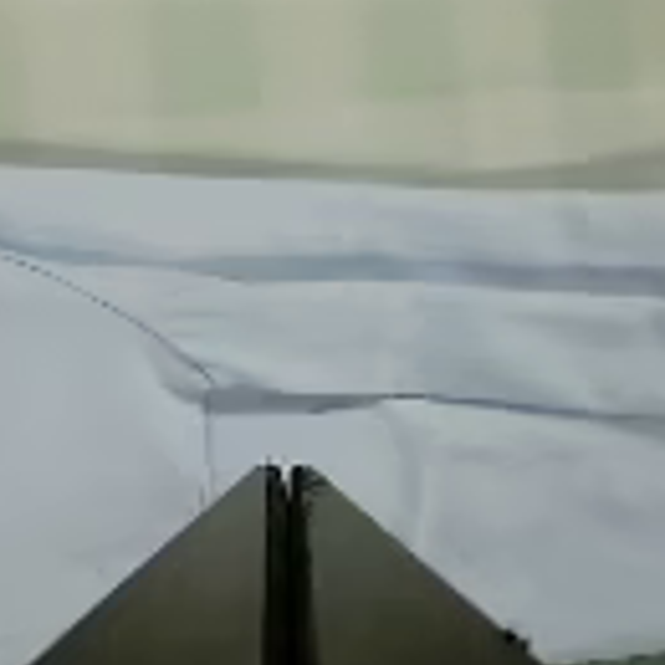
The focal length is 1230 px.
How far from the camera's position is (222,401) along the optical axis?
0.38m

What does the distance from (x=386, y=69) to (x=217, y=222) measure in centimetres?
8.1

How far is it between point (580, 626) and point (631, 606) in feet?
0.06

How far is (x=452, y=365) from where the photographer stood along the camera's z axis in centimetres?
40.2

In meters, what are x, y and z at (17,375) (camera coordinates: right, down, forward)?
(-0.091, 0.013, 0.352)

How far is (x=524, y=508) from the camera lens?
0.41 meters

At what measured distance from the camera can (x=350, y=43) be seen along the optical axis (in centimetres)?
40.5

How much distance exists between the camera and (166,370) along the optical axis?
14.54 inches

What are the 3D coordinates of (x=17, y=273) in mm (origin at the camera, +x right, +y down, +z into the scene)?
(-91, -17, 355)

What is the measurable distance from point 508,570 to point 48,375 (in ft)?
0.53

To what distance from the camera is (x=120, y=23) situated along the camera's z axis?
1.229ft

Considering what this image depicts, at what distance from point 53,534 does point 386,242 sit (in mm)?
139

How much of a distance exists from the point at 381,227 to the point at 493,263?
0.04 meters

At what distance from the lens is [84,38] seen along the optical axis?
370mm

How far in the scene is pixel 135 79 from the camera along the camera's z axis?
37.5 cm

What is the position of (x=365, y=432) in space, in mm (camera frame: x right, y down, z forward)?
(11, 32, 392)

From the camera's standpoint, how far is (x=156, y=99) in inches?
14.83

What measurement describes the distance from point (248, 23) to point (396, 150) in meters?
0.06
